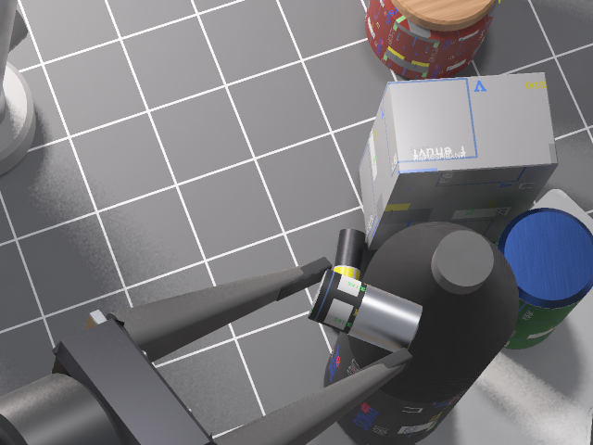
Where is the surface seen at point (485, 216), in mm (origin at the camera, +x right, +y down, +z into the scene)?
(126, -4, 1169)

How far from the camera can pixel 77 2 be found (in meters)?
1.26

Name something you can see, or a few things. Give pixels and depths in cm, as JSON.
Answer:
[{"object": "battery", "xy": [365, 311], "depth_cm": 83.5}, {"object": "box", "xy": [457, 153], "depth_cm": 107.2}]

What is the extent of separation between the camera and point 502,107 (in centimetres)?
108.4

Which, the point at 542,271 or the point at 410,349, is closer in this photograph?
the point at 410,349

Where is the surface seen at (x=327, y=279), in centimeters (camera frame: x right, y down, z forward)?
(1.5, 2.7, 83.8)

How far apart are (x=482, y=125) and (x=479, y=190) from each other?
0.05m

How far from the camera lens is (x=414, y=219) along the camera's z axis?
1159mm

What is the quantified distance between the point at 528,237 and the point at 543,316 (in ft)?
0.17

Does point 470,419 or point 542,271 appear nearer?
point 542,271

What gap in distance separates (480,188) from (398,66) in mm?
171

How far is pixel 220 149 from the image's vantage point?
123.8cm

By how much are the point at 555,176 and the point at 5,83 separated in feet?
1.29

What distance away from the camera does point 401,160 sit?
1.07 metres

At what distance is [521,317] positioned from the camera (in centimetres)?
112.7

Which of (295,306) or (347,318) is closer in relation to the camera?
(347,318)

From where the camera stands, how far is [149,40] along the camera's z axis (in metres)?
1.26

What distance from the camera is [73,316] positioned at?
47.01 inches
